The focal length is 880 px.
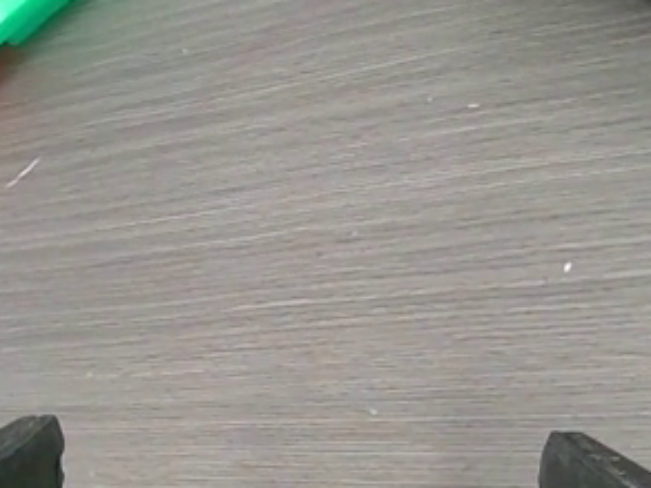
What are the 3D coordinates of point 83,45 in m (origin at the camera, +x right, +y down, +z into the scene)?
(-0.141, -0.114, 0.521)

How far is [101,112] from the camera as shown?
1.597ft

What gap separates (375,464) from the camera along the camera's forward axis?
1.059 ft

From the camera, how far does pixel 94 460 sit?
0.377m

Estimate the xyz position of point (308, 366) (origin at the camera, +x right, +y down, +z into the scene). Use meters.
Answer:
(-0.007, 0.051, 0.356)

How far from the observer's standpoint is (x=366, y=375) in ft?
1.124

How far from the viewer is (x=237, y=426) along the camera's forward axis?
356 millimetres

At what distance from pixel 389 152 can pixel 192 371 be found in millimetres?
129

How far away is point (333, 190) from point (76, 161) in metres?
0.161

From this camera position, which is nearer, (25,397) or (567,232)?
(567,232)

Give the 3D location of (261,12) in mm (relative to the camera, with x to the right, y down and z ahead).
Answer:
(-33, -119, 469)

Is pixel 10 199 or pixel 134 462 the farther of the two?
pixel 10 199

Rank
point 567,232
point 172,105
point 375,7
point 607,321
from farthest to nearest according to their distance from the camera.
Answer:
point 172,105, point 375,7, point 567,232, point 607,321

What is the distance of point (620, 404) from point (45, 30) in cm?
41.1

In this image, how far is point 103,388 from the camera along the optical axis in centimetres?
39.5

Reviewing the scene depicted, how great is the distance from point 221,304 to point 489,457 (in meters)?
0.143

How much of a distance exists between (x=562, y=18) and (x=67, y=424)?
283 millimetres

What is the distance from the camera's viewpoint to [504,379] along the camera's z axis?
1.044ft

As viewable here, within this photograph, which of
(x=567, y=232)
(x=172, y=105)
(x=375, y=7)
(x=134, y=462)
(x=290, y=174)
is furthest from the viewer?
(x=172, y=105)

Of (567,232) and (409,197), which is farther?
(409,197)

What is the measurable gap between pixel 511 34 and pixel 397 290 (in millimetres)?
128

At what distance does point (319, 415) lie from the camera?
0.343 m

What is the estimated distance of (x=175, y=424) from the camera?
0.369 m
